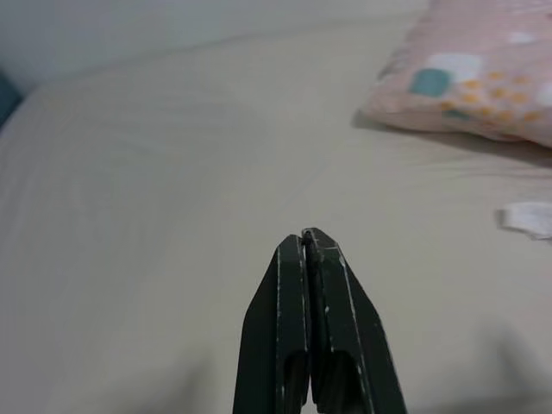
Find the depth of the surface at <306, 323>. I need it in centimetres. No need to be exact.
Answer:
approx. 7 centimetres
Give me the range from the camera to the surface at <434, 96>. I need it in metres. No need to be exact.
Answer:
approx. 0.47 metres
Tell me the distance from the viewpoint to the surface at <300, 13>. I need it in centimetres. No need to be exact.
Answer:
approx. 85 centimetres
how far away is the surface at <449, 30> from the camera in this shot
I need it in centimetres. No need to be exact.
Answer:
approx. 51 centimetres
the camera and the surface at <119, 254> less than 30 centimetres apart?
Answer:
no
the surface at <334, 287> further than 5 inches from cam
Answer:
no
